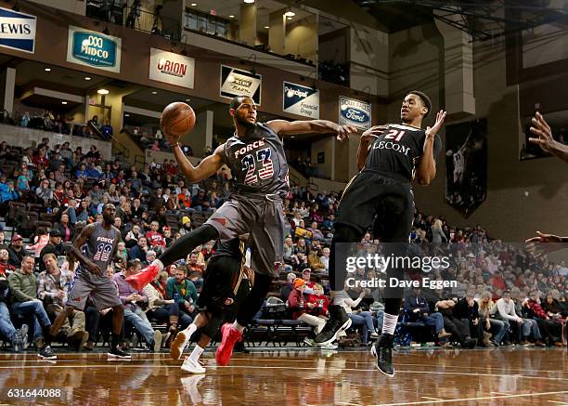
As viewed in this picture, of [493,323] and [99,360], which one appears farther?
[493,323]

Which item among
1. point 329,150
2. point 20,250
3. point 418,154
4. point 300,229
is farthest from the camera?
point 329,150

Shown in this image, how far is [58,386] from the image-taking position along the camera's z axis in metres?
4.44

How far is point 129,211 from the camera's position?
14.0m

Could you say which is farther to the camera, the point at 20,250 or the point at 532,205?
the point at 532,205

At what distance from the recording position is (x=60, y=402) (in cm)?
365

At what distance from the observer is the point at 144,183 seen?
17438 mm

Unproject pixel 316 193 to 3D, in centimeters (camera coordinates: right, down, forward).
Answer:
(125, -36, 2536)

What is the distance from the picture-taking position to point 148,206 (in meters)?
16.0

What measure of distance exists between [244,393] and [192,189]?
14262mm

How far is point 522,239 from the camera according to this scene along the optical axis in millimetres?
23453

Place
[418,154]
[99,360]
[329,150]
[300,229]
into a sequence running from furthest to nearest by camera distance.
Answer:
[329,150], [300,229], [99,360], [418,154]

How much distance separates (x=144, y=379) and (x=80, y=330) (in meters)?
4.27

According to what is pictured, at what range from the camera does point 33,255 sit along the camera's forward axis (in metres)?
10.7

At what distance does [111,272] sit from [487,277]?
11988 mm

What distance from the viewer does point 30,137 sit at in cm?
1895

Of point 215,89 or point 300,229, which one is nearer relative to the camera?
point 300,229

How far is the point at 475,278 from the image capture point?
56.2 ft

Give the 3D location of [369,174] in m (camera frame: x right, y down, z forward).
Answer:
(0.68, -0.23, 5.12)

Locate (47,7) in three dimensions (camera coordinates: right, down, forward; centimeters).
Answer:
(-712, -587, 1958)

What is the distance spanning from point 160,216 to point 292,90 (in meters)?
11.7

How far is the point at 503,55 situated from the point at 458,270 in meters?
10.5

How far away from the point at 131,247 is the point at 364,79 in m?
17.9
